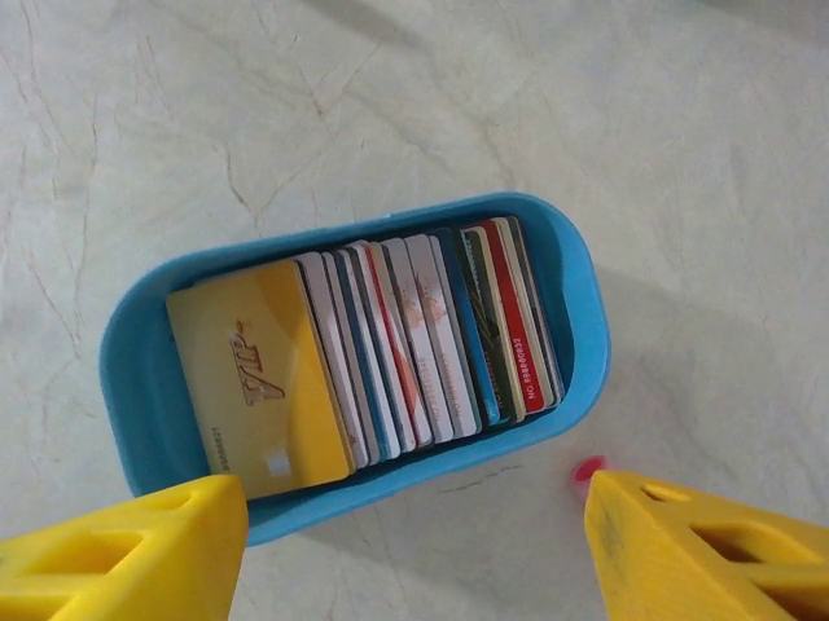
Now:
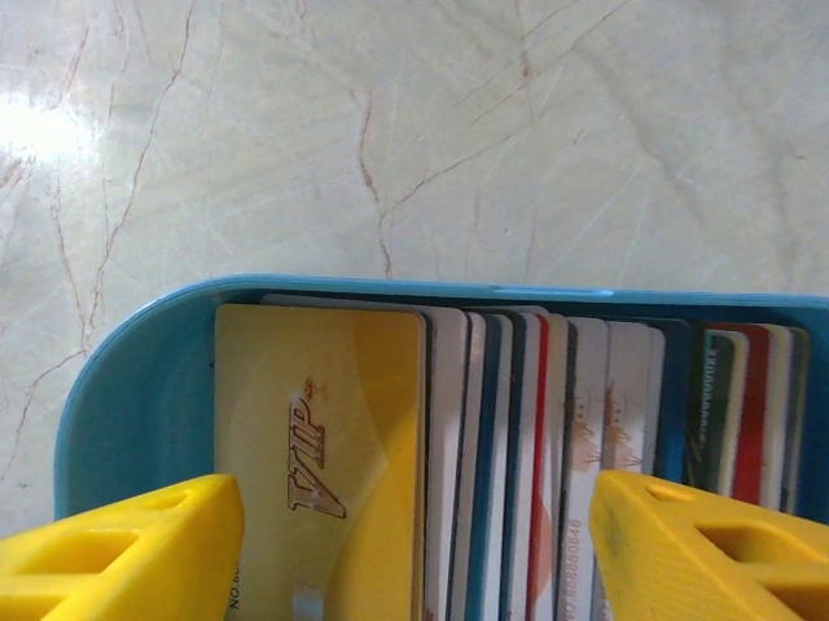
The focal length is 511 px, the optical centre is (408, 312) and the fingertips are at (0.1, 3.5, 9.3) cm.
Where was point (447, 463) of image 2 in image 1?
[335, 342]
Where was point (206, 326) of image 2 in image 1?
[161, 311]
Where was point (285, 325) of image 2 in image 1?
[213, 292]
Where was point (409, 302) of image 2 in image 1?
[285, 255]
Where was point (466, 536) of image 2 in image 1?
[360, 384]
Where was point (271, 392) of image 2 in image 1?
[215, 337]
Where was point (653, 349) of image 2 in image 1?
[433, 247]
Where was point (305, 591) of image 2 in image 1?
[272, 451]
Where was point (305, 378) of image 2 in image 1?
[235, 320]
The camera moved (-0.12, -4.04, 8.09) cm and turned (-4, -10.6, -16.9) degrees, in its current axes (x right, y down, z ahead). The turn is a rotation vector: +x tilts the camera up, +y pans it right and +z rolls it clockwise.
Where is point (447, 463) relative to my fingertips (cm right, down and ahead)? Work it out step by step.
Same point in image 1: (335, 342)
Lens distortion: small
Corrected for the turn = (335, 342) rotated by (4, 10.6, 16.9) degrees = (428, 298)
Parallax in y = 298 - 463 = -165 px
Pixels from centre = 298 - 312 = -14 px
Depth = (focal length * move down - pixels from centre * move ahead) / parallax = (511 * (-4.04) - (-14) * 8.09) / (-165) = (-2064.44 - (-113.26)) / (-165) = -1951.18 / (-165) = 11.8 cm
Right of the camera = (x - centre x) * depth / focal length = (447 - 408) * 11.8 / 511 = 0.9 cm
Down from the camera = (y - centre y) * depth / focal length = (463 - 312) * 11.8 / 511 = 3.5 cm
Offset = (right, down, depth) - fingertips = (0.9, 3.5, 11.8) - (0.1, 3.5, 9.3) = (0.8, 0.0, 2.5) cm
Is that point where the fingertips would close? no
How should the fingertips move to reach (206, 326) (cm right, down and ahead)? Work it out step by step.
Same point in image 1: (161, 311)
Lens distortion: small
Corrected for the turn = (161, 311) rotated by (4, 10.6, 16.9) degrees = (282, 223)
Parallax in y = 223 - 326 = -103 px
Pixels from centre = 223 - 312 = -89 px
Depth = (focal length * move down - pixels from centre * move ahead) / parallax = (511 * (-4.04) - (-89) * 8.09) / (-103) = (-2064.44 - (-720.01)) / (-103) = -1344.43 / (-103) = 13.1 cm
Right of the camera = (x - centre x) * depth / focal length = (206 - 408) * 13.1 / 511 = -5.2 cm
Down from the camera = (y - centre y) * depth / focal length = (326 - 312) * 13.1 / 511 = 0.4 cm
Offset = (right, down, depth) - fingertips = (-5.2, 0.4, 13.1) - (0.1, 3.5, 9.3) = (-5.3, -3.1, 3.8) cm
Is that point where the fingertips would close? no
